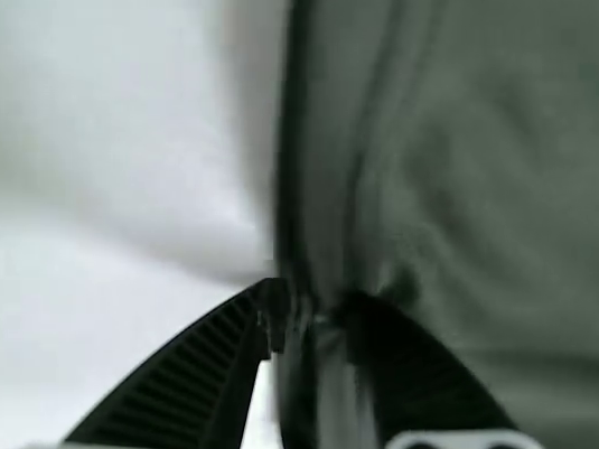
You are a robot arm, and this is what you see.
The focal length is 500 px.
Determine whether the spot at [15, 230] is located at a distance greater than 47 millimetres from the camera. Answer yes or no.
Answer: yes
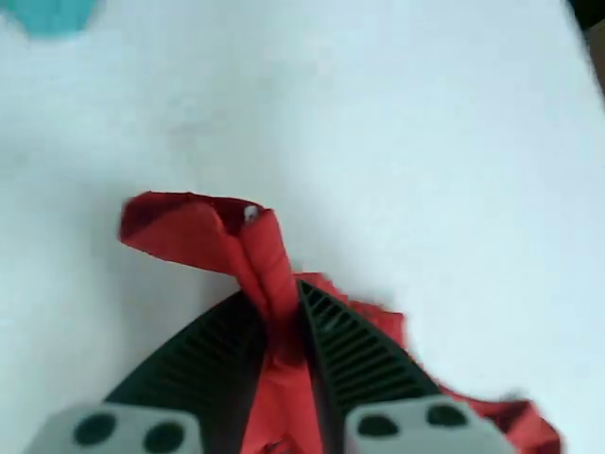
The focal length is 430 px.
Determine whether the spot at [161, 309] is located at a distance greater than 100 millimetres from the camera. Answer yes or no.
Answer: yes
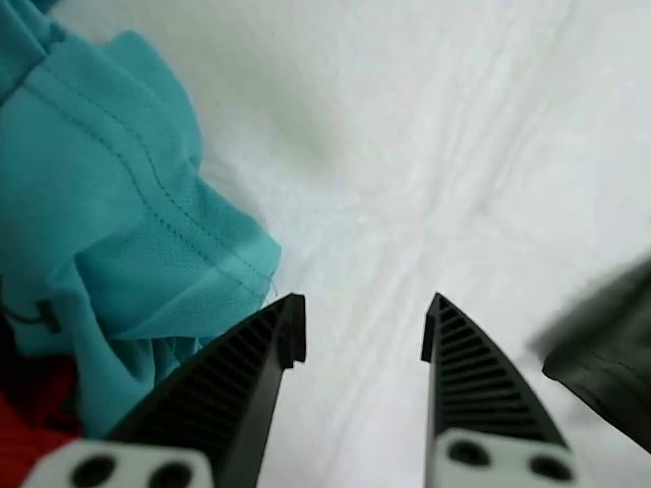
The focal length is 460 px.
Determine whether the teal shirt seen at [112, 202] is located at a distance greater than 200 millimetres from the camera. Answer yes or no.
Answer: no
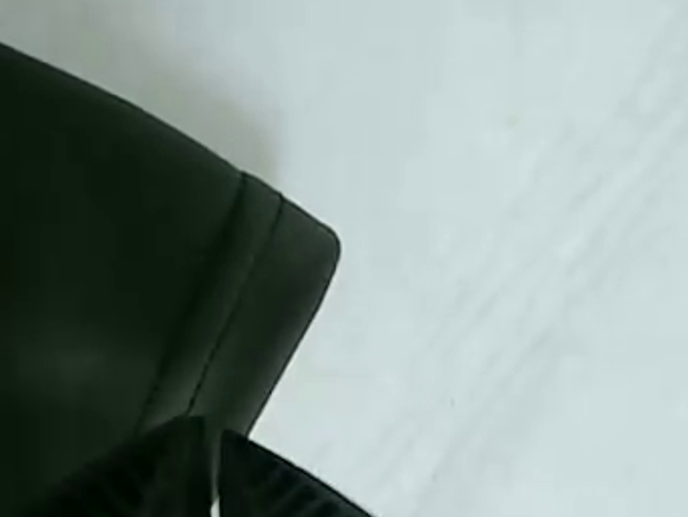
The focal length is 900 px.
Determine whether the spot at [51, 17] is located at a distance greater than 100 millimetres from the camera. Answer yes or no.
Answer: yes
